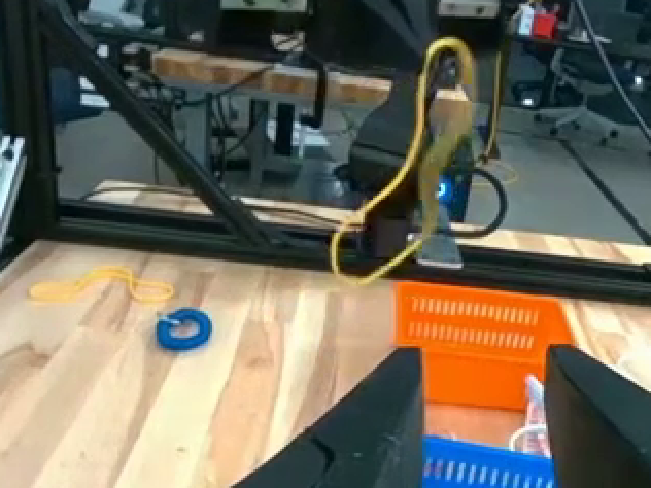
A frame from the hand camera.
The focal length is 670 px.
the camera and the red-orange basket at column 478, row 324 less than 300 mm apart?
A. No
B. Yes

A. No

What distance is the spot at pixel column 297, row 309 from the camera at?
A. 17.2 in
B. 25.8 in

B. 25.8 in

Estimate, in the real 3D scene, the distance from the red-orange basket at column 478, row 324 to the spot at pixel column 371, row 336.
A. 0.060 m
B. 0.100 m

B. 0.100 m

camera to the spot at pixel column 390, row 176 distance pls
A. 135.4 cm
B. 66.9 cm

B. 66.9 cm

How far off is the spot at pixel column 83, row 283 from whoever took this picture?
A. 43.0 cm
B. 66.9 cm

B. 66.9 cm

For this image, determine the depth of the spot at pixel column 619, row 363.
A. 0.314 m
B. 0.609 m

B. 0.609 m

